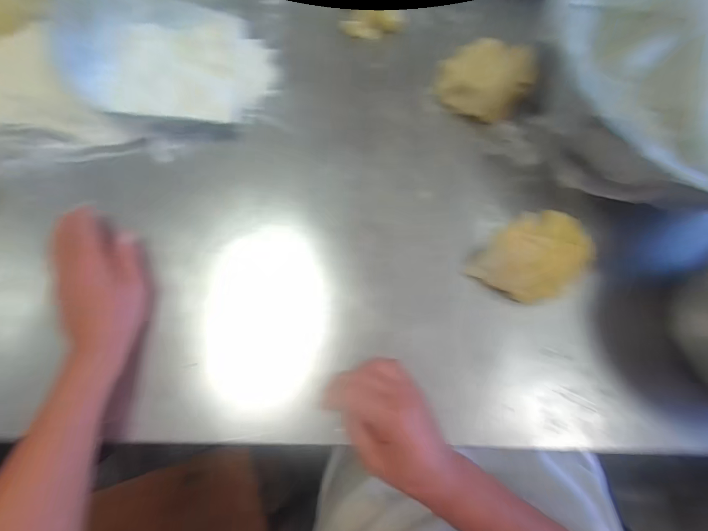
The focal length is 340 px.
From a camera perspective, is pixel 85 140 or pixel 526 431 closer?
pixel 526 431

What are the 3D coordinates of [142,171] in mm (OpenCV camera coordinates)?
(-261, -116, 419)

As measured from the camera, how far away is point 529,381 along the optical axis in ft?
1.247

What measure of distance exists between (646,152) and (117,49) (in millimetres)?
621

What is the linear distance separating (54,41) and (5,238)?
0.245 meters

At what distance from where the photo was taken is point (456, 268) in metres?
0.421

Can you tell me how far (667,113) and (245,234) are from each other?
508 mm

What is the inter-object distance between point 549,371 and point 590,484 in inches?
9.17

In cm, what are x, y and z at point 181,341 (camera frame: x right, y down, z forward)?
(-20.4, 9.0, 40.1)

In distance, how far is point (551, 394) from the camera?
0.377 metres

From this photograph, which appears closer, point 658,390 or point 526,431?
point 526,431

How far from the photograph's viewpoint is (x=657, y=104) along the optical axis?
378 mm

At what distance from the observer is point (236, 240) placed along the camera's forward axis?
1.458ft

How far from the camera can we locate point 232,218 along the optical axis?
442mm

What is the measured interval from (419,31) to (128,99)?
0.418 m

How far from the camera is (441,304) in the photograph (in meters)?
0.427

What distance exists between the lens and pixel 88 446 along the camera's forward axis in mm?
313

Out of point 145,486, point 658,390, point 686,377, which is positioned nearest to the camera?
point 686,377

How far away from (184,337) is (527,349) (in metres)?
0.399

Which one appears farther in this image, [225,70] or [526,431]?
[225,70]

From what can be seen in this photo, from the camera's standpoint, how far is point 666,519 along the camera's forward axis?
3.682 ft

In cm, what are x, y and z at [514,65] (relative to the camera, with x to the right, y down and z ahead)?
(19.7, -24.6, 41.9)

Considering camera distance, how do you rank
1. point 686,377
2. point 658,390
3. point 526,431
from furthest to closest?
1. point 658,390
2. point 686,377
3. point 526,431
